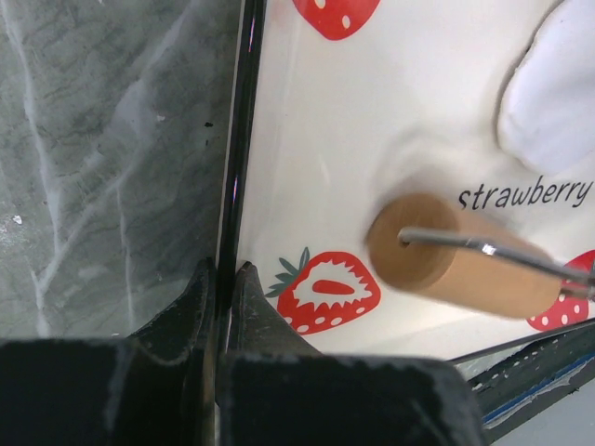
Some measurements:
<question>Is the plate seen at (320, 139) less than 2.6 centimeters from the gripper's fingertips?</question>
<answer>no</answer>
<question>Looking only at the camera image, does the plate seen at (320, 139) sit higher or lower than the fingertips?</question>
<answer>higher</answer>
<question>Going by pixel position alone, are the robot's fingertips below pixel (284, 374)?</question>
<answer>no</answer>
